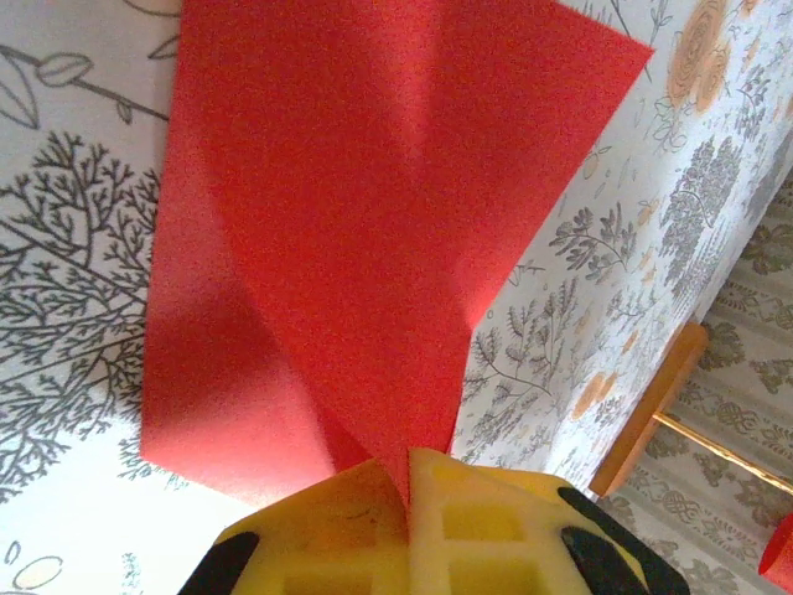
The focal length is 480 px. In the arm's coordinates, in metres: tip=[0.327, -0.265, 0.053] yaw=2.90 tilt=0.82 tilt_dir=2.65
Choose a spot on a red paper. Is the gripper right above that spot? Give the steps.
Red paper: pixel (369, 160)
Going straight down, the gripper lands at: (315, 396)
Offset right in the picture ≈ 0.024 m
Offset up in the picture ≈ 0.048 m
Picture right, in the arm's axes = (cos(yaw), sin(yaw)) = (cos(2.90), sin(2.90)) = (-0.971, 0.239)
Picture up, in the arm's axes = (-sin(yaw), cos(yaw)) = (-0.239, -0.971)
Move = offset right × picture right + offset up × picture up = 0.024 × (-0.971, 0.239) + 0.048 × (-0.239, -0.971) = (-0.035, -0.041) m
Goal = tip + move = (0.327, -0.265) + (-0.035, -0.041) = (0.292, -0.306) m
Length of the move = √((-0.035)² + (-0.041)²) = 0.054 m
Lined up (within 0.02 m)? 0.054 ≥ 0.02, so no
